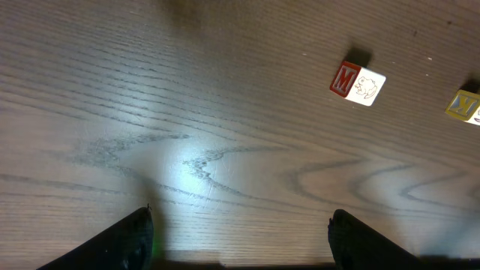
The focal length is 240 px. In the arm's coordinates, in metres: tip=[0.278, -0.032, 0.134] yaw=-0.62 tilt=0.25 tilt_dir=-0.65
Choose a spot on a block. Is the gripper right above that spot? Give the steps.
Block: pixel (357, 83)
Going straight down, the gripper lands at: (202, 102)
Gap right in the image ≈ 0.134 m
Gap up in the image ≈ 0.019 m
Image right, in the arm's axes = (cos(yaw), sin(yaw)) = (cos(-0.62), sin(-0.62)) = (0.814, -0.581)
Image up, in the arm's axes = (-sin(yaw), cos(yaw)) = (0.581, 0.814)
Move = gap right * image right + gap up * image up = 0.134 * (0.814, -0.581) + 0.019 * (0.581, 0.814) = (0.120, -0.062) m
Target = tip + move = (0.278, -0.032) + (0.120, -0.062) = (0.398, -0.094) m
Length of the move = sqrt(0.120^2 + (-0.062)^2) = 0.135 m
Lined up (within 0.02 m)? 0.135 >= 0.02, so no
